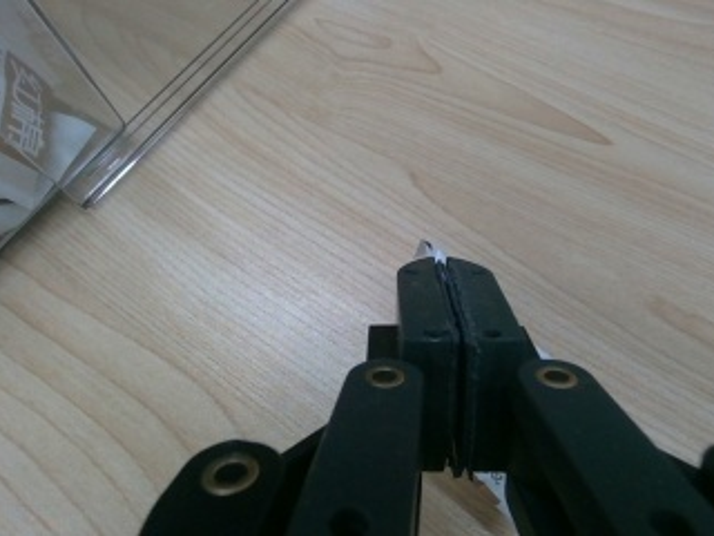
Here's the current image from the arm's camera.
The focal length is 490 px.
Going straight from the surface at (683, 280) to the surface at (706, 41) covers 11.3 cm.
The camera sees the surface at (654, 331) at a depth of 14.2 cm.
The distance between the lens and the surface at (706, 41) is 18.8 cm.
